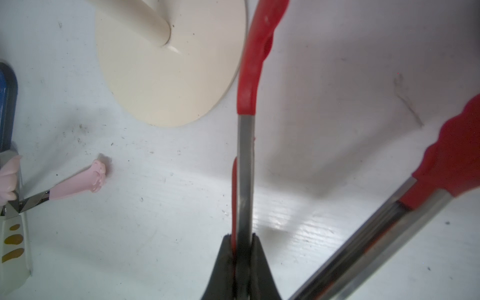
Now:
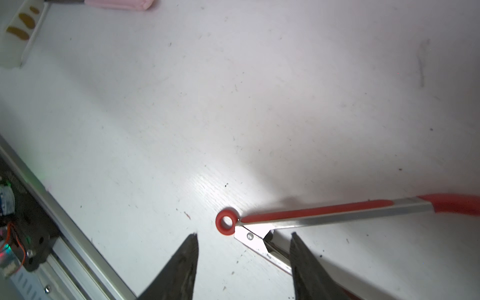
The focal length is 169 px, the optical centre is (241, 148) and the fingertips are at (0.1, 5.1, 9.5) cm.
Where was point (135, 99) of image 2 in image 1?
[139, 262]
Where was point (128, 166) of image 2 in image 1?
out of view
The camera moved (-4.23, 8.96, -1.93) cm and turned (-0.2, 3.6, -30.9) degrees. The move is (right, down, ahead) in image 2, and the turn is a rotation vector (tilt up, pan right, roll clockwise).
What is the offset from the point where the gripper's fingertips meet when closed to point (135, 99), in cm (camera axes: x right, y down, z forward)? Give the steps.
Match in image 1: (139, 262)
Lens distortion: small, but non-square pixels can throw off triangulation
Depth by eye ≈ 19.0 cm
Right of the camera ≈ -12.0 cm
Down from the camera ≈ -5.2 cm
Offset = (right, down, depth) - fingertips = (-12.0, -5.2, 19.0) - (0.1, 5.1, 9.5) = (-12.1, -10.3, 9.5) cm
Is that point where the fingertips would close? no
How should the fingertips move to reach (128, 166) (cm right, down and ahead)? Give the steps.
Match in image 1: out of view, so can't triangulate
Depth by eye ≈ 19.4 cm
Right of the camera ≈ -13.0 cm
Down from the camera ≈ 1.9 cm
Offset = (right, down, depth) - fingertips = (-13.0, 1.9, 19.4) - (0.1, 5.1, 9.5) = (-13.1, -3.2, 9.9) cm
Is that point where the fingertips would close? no
